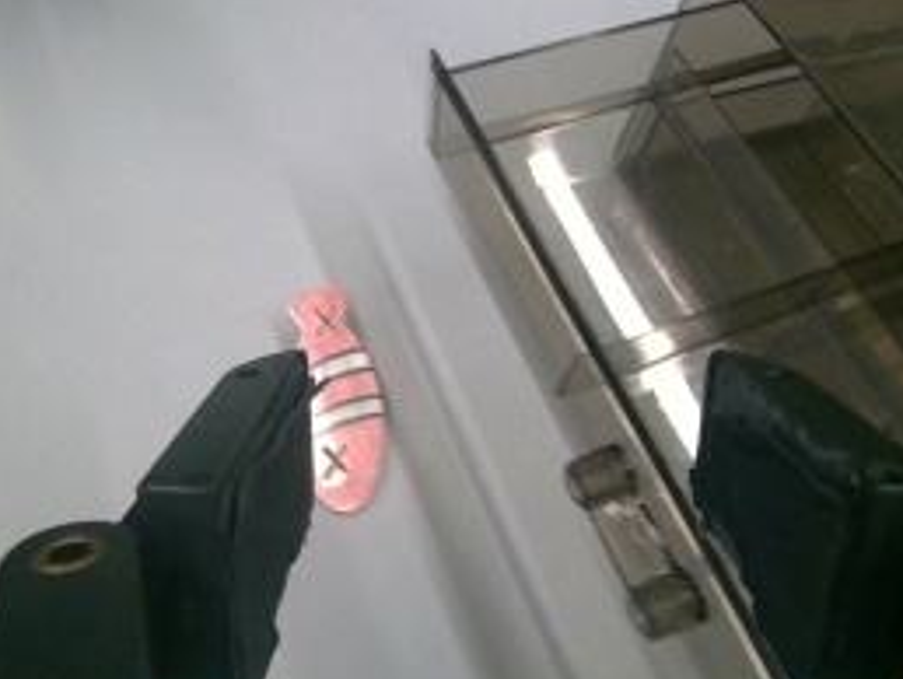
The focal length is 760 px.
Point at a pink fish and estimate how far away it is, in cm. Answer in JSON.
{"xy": [348, 435], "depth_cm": 18.5}
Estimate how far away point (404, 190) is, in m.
0.233
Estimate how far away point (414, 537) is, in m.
0.180
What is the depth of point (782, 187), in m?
0.184
